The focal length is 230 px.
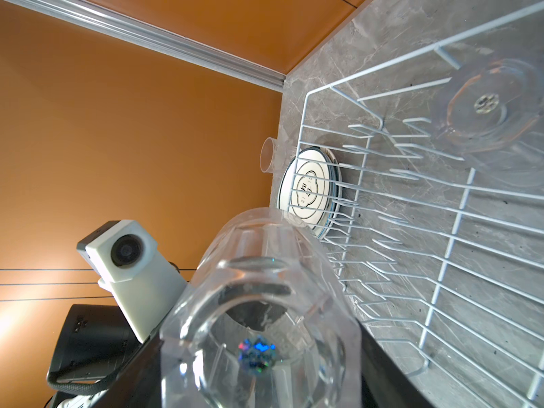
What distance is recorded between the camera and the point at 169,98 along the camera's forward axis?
2.179 feet

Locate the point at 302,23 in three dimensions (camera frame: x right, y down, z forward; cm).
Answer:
(7.2, -41.1, 54.9)

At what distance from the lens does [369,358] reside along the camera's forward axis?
0.07 meters

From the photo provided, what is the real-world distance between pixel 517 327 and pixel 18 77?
0.98 metres

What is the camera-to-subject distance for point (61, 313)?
0.60m

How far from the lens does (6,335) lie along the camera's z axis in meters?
0.56

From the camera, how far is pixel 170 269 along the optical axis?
18.7cm

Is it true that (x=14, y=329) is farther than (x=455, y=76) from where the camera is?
Yes

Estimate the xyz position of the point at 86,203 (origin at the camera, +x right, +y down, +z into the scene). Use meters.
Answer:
(-0.508, -0.001, 0.603)

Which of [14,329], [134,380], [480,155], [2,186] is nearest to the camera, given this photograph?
[134,380]

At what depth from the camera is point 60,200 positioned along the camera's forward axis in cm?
57.9

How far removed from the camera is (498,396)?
0.23 metres

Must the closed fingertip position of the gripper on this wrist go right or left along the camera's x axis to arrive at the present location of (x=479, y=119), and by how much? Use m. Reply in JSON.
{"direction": "right", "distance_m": 0.151}

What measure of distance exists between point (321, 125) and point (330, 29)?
0.760ft

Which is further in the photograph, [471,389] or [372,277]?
[372,277]

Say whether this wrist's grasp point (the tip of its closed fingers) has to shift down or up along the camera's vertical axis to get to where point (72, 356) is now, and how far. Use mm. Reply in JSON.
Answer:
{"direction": "down", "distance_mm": 69}

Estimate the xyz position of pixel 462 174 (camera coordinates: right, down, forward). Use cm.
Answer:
(21.7, -3.1, 27.0)

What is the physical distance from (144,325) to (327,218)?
31.5cm

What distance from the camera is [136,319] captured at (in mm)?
164

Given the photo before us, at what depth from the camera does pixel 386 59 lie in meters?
0.38

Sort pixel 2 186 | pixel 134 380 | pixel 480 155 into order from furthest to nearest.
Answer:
1. pixel 2 186
2. pixel 480 155
3. pixel 134 380

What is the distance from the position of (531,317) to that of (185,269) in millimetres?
727

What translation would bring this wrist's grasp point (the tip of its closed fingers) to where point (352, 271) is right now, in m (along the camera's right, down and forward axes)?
(0.142, 0.061, 0.308)

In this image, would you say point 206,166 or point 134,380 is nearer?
point 134,380

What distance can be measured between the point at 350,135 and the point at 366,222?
0.16 meters

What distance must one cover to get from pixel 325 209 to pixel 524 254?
239mm

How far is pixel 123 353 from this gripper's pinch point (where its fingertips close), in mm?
184
